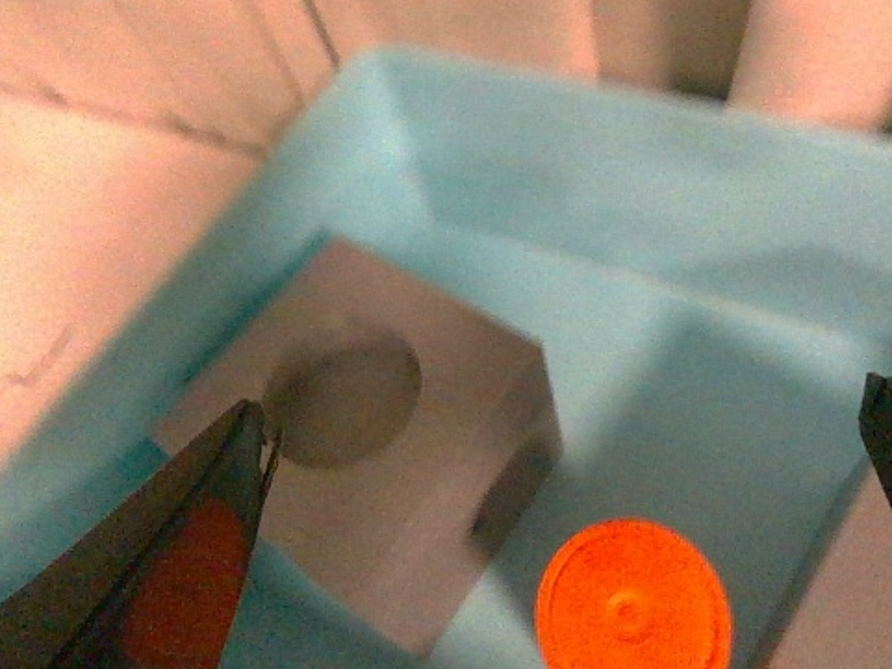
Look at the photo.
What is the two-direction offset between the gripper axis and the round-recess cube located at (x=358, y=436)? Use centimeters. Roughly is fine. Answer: Left 4 centimeters, then down 9 centimeters.
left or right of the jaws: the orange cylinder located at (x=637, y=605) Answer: Right.
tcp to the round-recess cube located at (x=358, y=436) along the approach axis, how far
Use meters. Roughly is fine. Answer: 0.08 meters.
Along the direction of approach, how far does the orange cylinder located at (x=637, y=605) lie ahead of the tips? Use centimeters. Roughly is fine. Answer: 3 centimeters.
